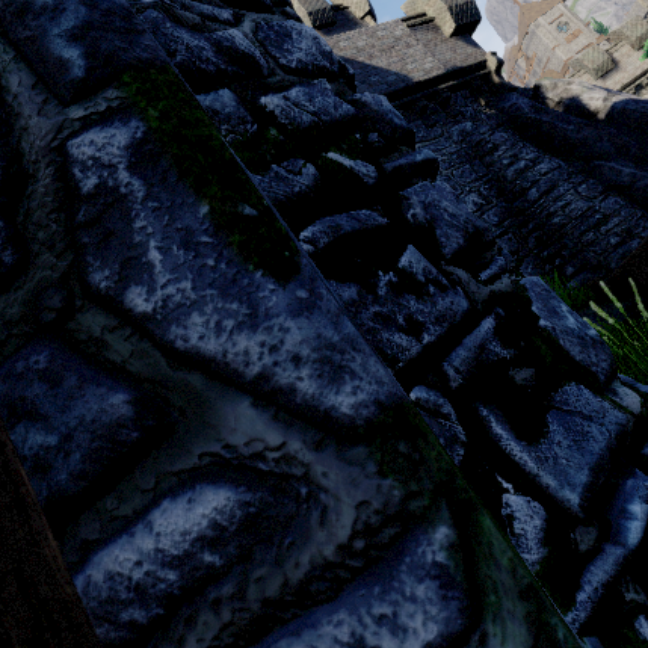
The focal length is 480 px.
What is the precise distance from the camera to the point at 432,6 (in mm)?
14981

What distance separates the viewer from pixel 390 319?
1731 millimetres

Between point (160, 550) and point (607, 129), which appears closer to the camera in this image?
point (160, 550)

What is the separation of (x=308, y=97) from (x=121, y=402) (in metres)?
1.83

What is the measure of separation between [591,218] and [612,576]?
508 inches

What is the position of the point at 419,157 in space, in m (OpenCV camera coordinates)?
(0.48, -0.86, 2.42)

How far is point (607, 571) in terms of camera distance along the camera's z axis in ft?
5.08

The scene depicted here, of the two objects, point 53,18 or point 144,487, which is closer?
point 144,487

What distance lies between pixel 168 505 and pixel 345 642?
0.32 m

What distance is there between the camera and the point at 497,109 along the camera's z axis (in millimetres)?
15008

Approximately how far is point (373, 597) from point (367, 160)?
6.37 feet

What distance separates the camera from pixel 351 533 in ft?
2.44

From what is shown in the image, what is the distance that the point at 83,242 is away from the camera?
847 millimetres

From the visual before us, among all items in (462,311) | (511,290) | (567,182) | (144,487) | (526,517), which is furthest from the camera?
(567,182)

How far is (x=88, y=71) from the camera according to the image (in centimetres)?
89

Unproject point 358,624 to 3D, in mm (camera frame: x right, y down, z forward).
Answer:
(46, 414, 726)

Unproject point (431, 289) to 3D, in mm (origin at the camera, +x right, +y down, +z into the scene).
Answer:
(411, -145, 1897)

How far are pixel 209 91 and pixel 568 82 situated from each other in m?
17.9

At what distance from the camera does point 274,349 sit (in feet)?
2.60

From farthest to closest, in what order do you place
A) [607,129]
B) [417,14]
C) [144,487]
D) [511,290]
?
[417,14], [607,129], [511,290], [144,487]

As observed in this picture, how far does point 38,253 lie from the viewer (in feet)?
2.82

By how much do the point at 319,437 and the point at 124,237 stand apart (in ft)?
1.58

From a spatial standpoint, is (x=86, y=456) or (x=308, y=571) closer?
(x=308, y=571)
